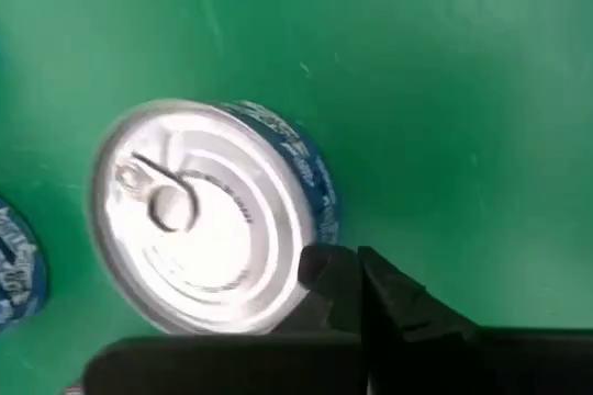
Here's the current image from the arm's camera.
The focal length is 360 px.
distance from camera to the blue label at (3, 254) (metres) ... 0.174
depth of the silver lid at (203, 225) (metres) ... 0.109
sideways and up-down fingertip shift to the silver lid at (203, 225) (metres; count left and up as positive) ... (0.047, 0.010)
the blue label at (3, 254) left/right from fingers (metres; positive means left) ... 0.168
